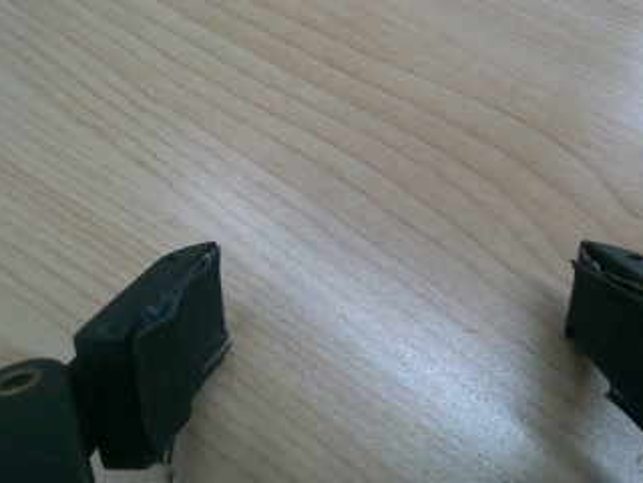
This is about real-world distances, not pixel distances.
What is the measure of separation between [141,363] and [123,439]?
1.3 cm

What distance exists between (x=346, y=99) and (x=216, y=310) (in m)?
0.083

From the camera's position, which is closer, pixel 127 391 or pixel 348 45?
pixel 127 391

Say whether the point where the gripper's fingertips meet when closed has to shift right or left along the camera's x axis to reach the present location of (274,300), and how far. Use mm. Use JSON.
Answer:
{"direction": "left", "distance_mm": 29}

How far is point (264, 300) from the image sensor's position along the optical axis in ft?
0.357

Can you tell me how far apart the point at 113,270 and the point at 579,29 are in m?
0.169

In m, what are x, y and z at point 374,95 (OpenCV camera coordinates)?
(0.017, -0.047, 0.139)

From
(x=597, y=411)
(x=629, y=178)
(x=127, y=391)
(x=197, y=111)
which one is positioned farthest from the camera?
(x=197, y=111)

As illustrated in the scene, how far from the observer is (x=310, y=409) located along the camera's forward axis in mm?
96

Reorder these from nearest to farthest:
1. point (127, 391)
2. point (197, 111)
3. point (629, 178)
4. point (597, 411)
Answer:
1. point (127, 391)
2. point (597, 411)
3. point (629, 178)
4. point (197, 111)

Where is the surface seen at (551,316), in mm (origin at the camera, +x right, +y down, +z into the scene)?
(55, 18, 100)

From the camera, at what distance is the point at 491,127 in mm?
129

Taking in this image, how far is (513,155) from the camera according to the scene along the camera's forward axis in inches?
4.85

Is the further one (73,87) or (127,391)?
(73,87)

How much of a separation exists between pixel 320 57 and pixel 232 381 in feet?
0.353

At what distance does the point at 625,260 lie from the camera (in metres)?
0.074

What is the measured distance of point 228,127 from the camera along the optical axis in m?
0.137

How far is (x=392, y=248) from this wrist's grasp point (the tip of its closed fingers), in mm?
5

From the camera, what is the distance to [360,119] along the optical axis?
134mm

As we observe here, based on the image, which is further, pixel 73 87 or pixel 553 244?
pixel 73 87

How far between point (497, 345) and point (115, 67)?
0.149 m

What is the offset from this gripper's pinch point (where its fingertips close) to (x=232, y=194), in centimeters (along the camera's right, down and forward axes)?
(-4.3, -2.0, 1.3)

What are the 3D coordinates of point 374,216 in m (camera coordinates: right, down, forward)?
(0.015, -0.007, 0.118)

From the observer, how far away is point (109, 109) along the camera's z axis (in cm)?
14.4

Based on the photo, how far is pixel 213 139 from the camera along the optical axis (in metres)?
0.135

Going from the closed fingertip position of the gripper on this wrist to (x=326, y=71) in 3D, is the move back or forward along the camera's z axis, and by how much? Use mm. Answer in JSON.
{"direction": "forward", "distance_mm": 34}

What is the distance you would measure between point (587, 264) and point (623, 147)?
6.6 cm
